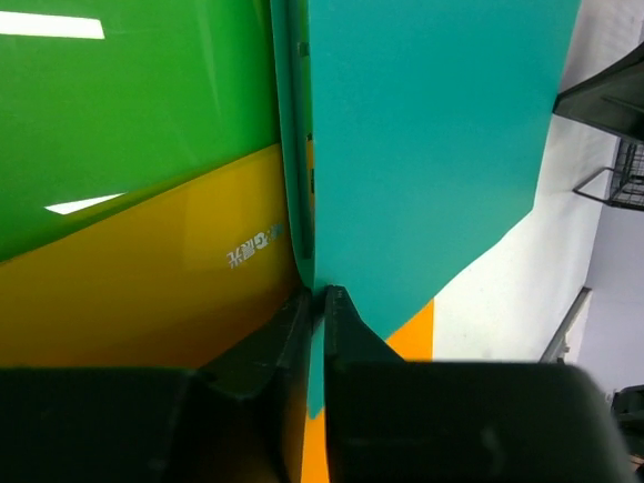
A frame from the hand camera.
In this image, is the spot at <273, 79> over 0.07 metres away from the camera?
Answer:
yep
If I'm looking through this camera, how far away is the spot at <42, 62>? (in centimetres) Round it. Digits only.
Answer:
8
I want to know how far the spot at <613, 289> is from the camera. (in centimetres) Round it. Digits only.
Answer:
83
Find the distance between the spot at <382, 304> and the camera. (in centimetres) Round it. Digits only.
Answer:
20
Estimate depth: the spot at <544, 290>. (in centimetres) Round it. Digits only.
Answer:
51
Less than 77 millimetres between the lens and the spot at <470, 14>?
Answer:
nope
